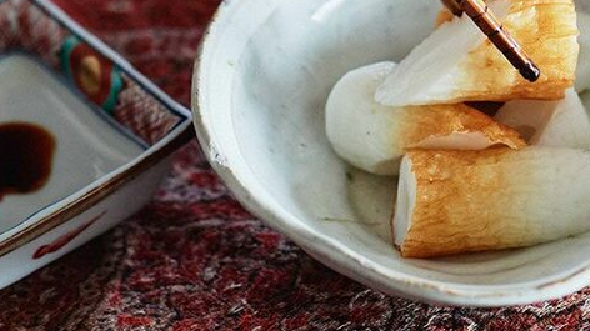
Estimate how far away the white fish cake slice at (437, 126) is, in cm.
52.6
